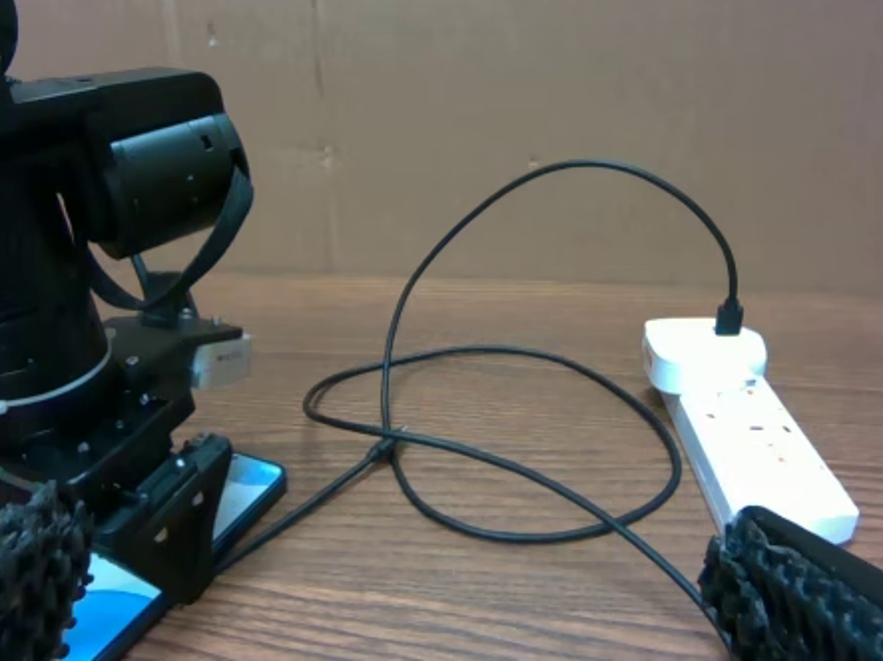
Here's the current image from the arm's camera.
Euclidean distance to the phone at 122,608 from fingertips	25.7 centimeters
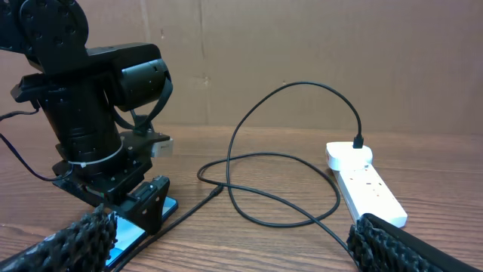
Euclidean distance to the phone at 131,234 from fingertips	27.2 centimeters
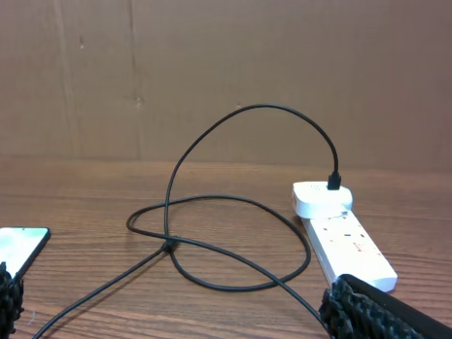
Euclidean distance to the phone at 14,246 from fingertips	36.9 centimeters
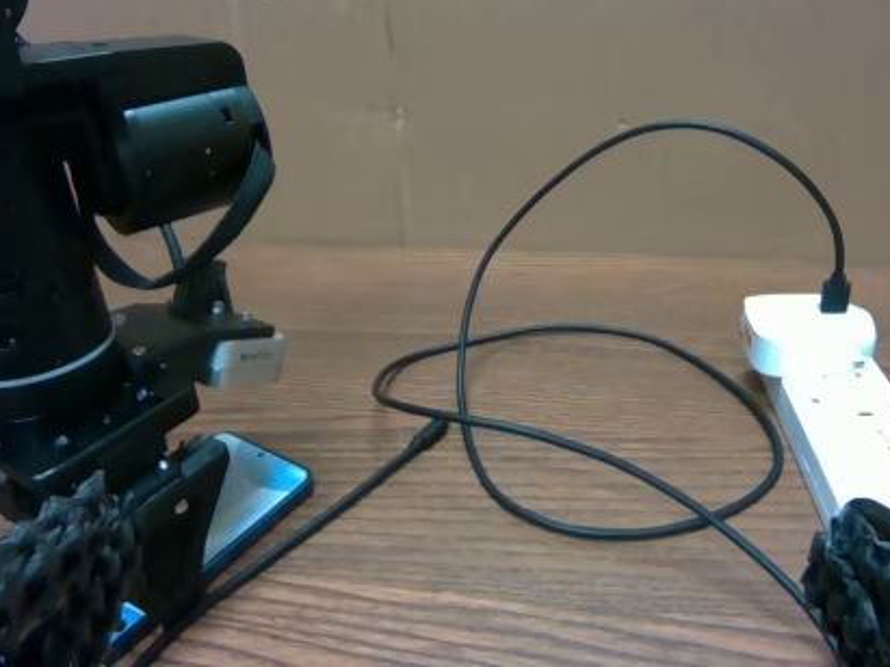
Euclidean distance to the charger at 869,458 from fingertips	30.9 centimeters
